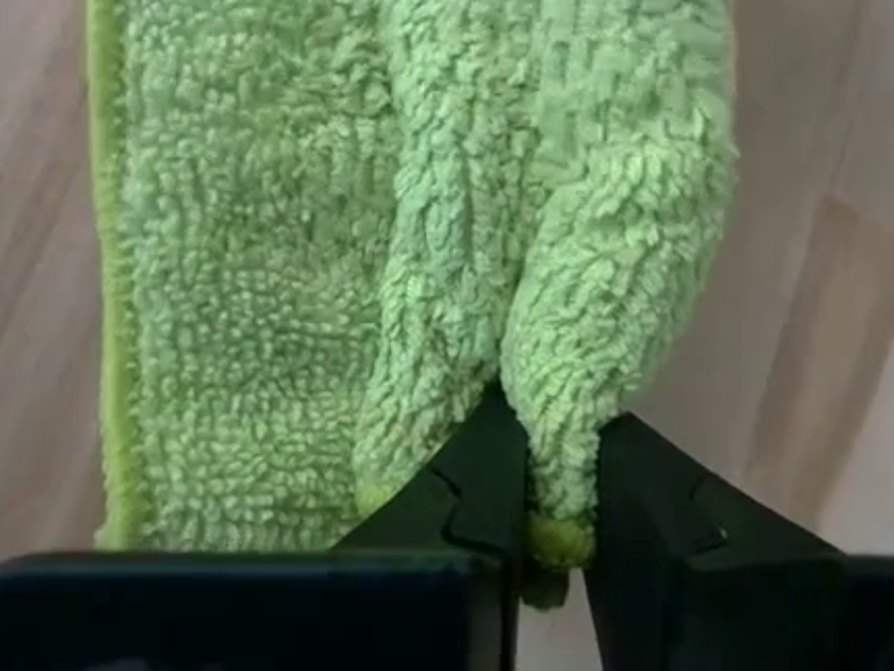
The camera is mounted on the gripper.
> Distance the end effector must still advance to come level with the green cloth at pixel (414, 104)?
Approximately 10 millimetres.
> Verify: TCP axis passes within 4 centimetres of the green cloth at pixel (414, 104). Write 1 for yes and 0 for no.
0
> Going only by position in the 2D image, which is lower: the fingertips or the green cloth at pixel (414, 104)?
The fingertips.
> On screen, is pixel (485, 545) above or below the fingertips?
Below.
